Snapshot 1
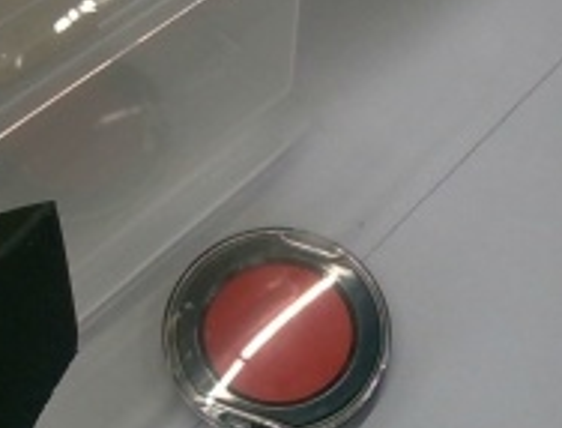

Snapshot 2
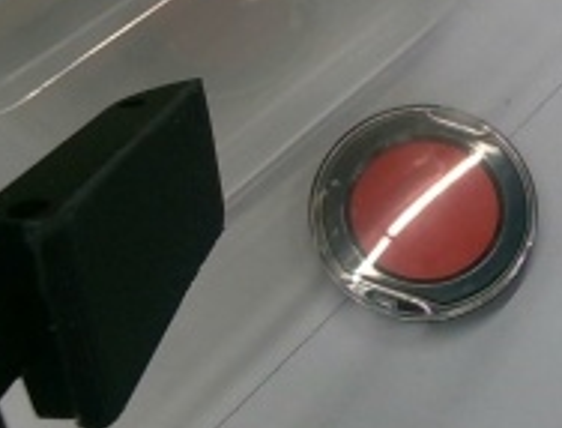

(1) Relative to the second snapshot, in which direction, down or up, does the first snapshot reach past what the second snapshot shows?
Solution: up
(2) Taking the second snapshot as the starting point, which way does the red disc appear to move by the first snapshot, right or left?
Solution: left
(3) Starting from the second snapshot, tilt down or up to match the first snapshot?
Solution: up
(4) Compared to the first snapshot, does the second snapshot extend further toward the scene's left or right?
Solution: left
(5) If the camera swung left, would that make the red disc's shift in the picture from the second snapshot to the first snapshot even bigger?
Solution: no
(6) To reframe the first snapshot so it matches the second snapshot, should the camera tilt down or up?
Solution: down
